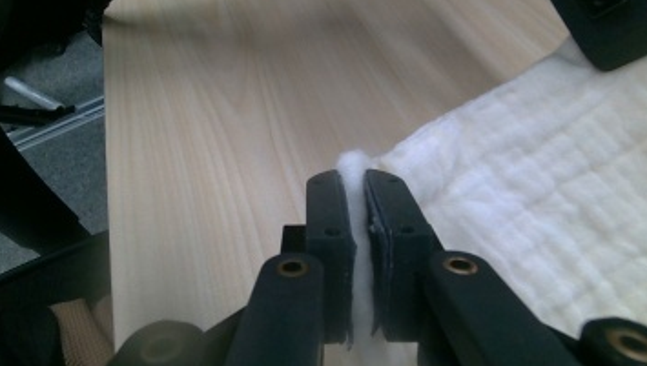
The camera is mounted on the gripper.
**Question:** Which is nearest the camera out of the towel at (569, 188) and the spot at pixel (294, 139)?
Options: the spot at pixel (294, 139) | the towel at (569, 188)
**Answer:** the towel at (569, 188)

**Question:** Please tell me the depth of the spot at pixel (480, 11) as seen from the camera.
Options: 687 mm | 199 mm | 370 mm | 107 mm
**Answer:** 199 mm

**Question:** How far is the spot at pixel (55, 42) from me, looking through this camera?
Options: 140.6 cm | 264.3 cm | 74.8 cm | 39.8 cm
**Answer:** 140.6 cm

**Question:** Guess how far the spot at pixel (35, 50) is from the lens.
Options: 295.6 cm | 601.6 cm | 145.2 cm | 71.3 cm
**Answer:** 145.2 cm

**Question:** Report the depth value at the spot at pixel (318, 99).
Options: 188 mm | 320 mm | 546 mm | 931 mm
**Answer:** 188 mm

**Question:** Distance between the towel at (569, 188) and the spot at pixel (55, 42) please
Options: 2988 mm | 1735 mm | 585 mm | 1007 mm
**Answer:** 1735 mm

